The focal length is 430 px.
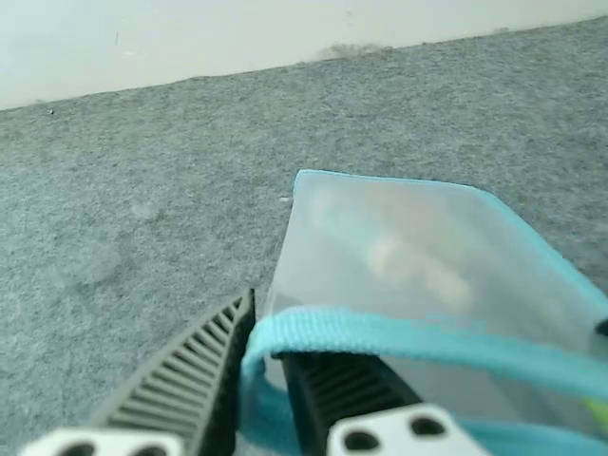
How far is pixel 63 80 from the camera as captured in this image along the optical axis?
14.80 inches

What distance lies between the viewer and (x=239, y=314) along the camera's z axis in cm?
11.4

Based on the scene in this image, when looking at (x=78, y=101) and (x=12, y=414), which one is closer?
(x=12, y=414)

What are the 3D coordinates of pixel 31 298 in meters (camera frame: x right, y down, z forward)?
(-0.159, 0.039, 0.252)

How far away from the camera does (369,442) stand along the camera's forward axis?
0.241ft

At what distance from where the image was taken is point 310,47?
35.8 cm

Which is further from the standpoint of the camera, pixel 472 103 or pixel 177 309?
pixel 472 103

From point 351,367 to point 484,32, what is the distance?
0.344 m

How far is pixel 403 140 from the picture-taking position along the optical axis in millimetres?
285

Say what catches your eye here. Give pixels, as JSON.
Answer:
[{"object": "blue zip tape", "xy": [381, 332]}, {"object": "pouch", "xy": [408, 266]}]

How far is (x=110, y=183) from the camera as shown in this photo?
30.7 cm

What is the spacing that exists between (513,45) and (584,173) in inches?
5.42

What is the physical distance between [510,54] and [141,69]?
0.982 ft

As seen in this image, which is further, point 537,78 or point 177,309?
point 537,78

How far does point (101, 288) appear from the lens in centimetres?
24.9

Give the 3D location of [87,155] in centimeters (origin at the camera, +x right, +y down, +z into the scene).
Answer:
(-16.6, -5.9, 33.2)

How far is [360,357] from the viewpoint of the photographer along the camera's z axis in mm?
97

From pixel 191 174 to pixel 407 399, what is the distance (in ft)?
0.818
